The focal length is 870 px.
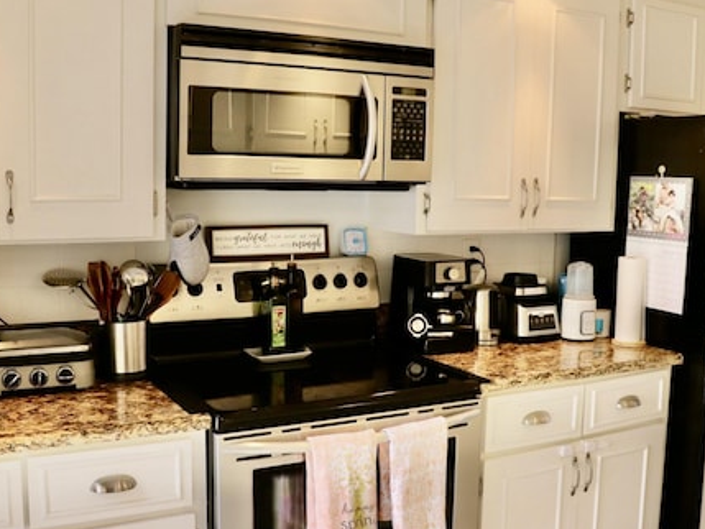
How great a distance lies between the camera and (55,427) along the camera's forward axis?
205cm

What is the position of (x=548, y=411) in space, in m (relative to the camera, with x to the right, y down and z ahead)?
(0.62, 0.47, 2.74)

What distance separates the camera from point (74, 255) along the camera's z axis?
2.60m

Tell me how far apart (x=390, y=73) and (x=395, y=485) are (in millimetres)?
1223

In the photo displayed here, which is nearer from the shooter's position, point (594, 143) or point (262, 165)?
point (262, 165)

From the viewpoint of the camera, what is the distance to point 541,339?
10.5ft

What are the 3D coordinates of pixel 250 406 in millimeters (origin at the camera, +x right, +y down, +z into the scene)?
(-264, 368, 2238)

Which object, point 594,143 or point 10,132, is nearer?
point 10,132

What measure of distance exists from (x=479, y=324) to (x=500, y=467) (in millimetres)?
598

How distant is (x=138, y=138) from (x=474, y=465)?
135cm

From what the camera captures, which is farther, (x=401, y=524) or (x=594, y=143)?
(x=594, y=143)

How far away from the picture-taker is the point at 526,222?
305 cm

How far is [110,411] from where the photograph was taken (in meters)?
2.19

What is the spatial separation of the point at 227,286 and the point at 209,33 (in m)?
0.80

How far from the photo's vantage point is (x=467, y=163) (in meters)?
2.89

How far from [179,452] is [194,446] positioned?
4cm

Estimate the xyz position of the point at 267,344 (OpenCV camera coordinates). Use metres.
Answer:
(-0.27, 0.26, 2.78)

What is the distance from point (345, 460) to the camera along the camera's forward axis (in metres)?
2.27

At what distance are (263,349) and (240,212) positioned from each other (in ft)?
1.49

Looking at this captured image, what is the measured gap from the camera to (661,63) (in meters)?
3.28

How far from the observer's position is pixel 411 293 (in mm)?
2989
